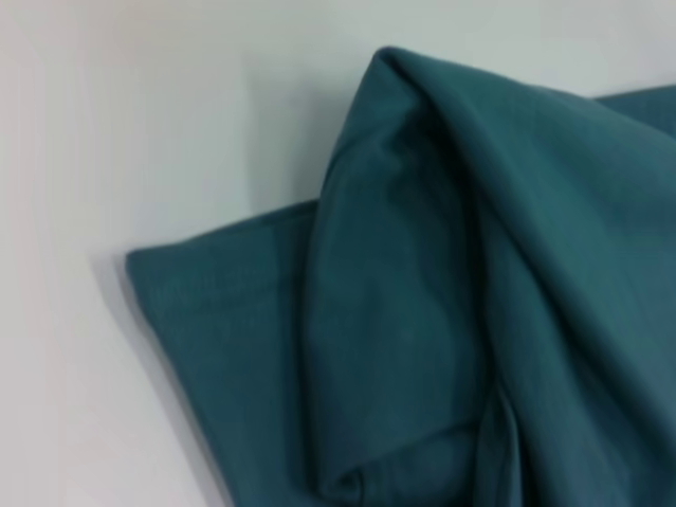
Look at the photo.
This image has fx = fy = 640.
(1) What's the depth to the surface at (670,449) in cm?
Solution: ~23.5 cm
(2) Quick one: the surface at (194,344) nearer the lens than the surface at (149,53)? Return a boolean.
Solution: true
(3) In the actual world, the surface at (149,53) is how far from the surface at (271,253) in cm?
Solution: ~8.1 cm
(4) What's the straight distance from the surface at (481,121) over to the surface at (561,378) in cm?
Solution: ~9.6 cm
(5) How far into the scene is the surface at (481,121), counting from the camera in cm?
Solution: ~23.8 cm
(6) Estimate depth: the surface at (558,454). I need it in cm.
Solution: ~21.4 cm
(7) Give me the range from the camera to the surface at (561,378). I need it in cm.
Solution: ~22.7 cm
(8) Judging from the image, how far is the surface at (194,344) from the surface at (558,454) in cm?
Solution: ~12.4 cm
